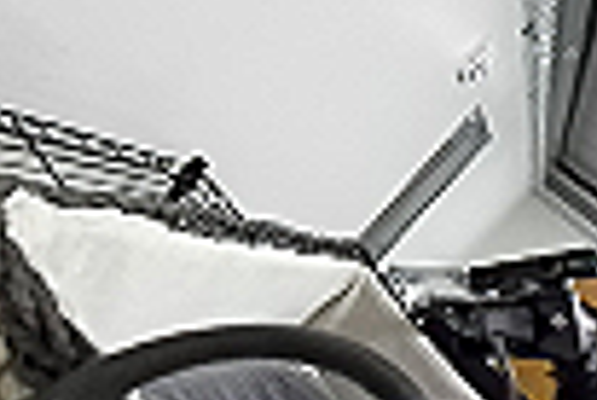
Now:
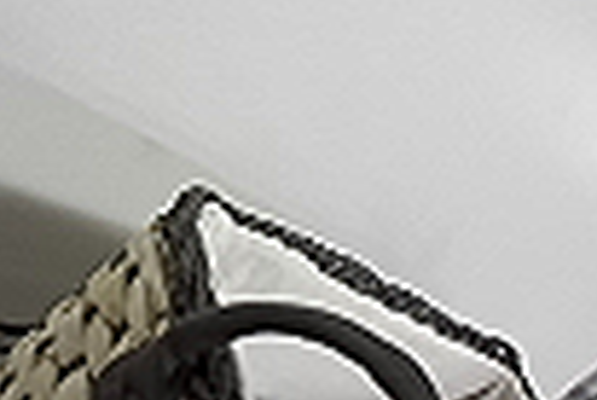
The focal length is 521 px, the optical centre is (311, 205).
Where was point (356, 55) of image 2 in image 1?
out of view
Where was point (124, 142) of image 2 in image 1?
out of view
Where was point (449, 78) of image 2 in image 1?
out of view
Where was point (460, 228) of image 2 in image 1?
[232, 8]
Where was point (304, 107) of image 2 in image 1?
out of view
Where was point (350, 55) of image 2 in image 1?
out of view
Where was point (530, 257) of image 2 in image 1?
[312, 51]
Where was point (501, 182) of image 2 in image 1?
out of view
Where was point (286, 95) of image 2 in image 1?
out of view
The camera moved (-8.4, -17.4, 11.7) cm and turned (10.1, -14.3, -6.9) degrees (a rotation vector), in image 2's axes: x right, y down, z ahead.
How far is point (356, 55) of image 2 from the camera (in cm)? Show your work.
In image 1: out of view, so can't triangulate
Depth ≈ 41.4 cm
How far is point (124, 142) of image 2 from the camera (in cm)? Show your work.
In image 1: out of view, so can't triangulate
Depth ≈ 35.9 cm
